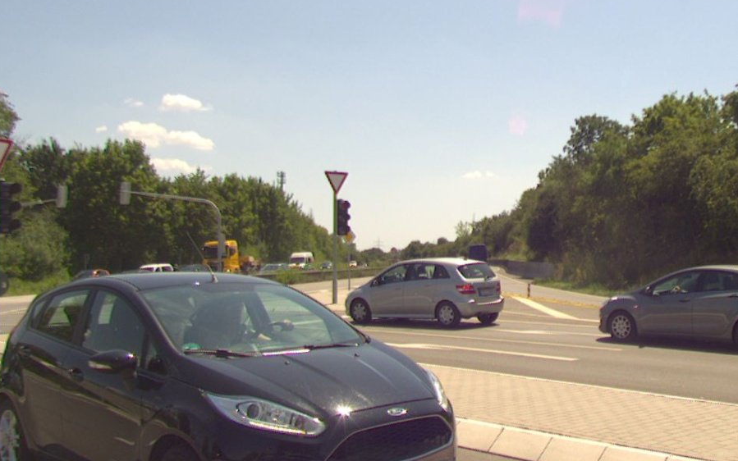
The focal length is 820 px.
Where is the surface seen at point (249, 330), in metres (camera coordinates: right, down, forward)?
(-0.80, 0.68, 5.87)

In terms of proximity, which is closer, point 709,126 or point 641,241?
point 709,126

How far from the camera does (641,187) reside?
140ft

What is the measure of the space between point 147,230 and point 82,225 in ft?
17.0

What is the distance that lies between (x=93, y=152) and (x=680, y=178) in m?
53.7

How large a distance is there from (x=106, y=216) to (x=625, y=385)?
232 feet

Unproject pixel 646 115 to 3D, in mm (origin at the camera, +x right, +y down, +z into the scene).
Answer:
(15414, -6234, 43898)

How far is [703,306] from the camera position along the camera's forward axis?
13.6m

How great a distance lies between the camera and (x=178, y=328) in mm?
6918

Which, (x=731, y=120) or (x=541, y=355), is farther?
(x=731, y=120)

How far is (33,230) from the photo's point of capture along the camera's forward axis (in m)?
69.7

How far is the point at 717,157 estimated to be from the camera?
32.9 meters

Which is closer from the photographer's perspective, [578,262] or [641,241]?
[641,241]

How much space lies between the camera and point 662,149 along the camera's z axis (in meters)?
37.4

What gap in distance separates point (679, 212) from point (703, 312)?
2633 cm

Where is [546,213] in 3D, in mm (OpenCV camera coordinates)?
(12499, -1171, 56243)

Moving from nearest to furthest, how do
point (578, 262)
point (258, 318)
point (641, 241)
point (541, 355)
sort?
point (258, 318) < point (541, 355) < point (641, 241) < point (578, 262)

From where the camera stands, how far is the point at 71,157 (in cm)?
8100

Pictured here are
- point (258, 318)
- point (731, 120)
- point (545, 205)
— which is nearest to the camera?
point (258, 318)

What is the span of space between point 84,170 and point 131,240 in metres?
7.75

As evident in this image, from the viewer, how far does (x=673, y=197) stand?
43.4m

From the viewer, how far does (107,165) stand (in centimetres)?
7556

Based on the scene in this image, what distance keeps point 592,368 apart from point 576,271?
36205 mm
